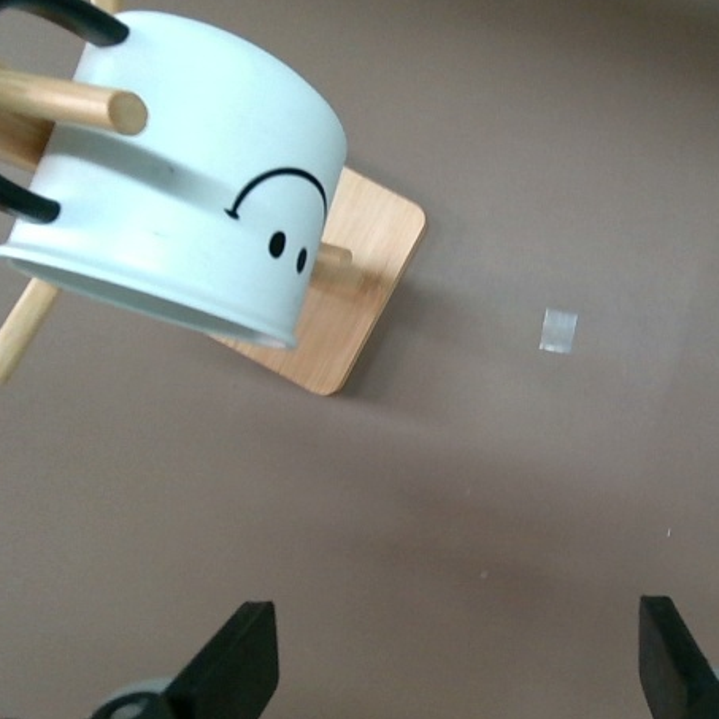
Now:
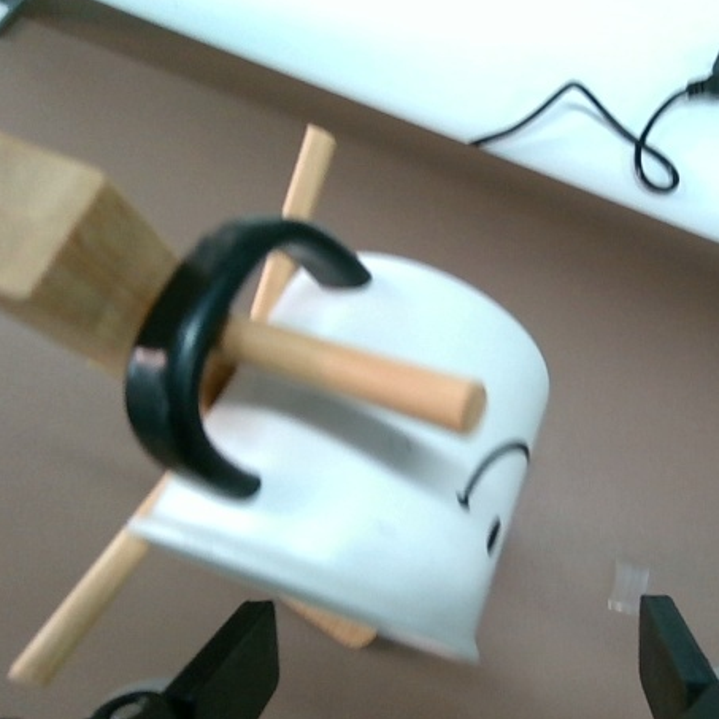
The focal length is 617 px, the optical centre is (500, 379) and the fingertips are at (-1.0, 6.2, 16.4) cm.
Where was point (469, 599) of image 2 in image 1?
[257, 289]
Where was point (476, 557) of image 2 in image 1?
[258, 258]
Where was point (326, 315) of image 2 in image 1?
[99, 68]
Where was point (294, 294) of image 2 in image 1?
[84, 57]
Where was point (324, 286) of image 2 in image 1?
[97, 45]
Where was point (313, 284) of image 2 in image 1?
[92, 46]
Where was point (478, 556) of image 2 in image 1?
[259, 257]
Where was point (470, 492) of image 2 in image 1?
[239, 208]
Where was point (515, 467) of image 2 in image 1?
[296, 191]
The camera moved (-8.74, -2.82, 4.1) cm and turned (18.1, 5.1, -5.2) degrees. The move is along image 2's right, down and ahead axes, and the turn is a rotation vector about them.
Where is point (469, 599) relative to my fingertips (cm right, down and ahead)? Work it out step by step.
Same point in image 1: (257, 289)
Lens distortion: small
With the camera's turn undone = (257, 289) rotated by (-18.1, -5.1, 5.2) degrees = (192, 460)
Parallax in x = 192 - 469 = -277 px
Pixels from centre = 192 - 500 = -308 px
Depth = (focal length * move right - pixels from centre * move ahead) / parallax = (617 * (-8.74) - (-308) * 4.1) / (-277) = (-5392.58 - (-1262.8)) / (-277) = -4129.78 / (-277) = 14.9 cm
Right of the camera = (x - centre x) * depth / focal length = (469 - 500) * 14.9 / 617 = -0.7 cm
Down from the camera = (y - centre y) * depth / focal length = (599 - 379) * 14.9 / 617 = 5.3 cm
From the fingertips = (right, down, depth) - fingertips = (-0.7, 5.3, 14.9) - (-1.0, 6.2, 16.4) = (0.3, -0.9, -1.5) cm
Between the fingers? maybe
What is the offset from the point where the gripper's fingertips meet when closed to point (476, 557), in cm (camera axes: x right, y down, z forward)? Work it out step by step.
Same point in image 1: (258, 258)
Lens distortion: small
With the camera's turn undone = (258, 258) rotated by (-18.1, -5.1, 5.2) degrees = (200, 429)
Parallax in x = 200 - 476 = -276 px
Pixels from centre = 200 - 500 = -300 px
Depth = (focal length * move right - pixels from centre * move ahead) / parallax = (617 * (-8.74) - (-300) * 4.1) / (-276) = (-5392.58 - (-1230)) / (-276) = -4162.58 / (-276) = 15.1 cm
Right of the camera = (x - centre x) * depth / focal length = (476 - 500) * 15.1 / 617 = -0.6 cm
Down from the camera = (y - centre y) * depth / focal length = (557 - 379) * 15.1 / 617 = 4.4 cm
From the fingertips = (right, down, depth) - fingertips = (-0.6, 4.4, 15.1) - (-1.0, 6.2, 16.4) = (0.4, -1.8, -1.3) cm
Between the fingers? no
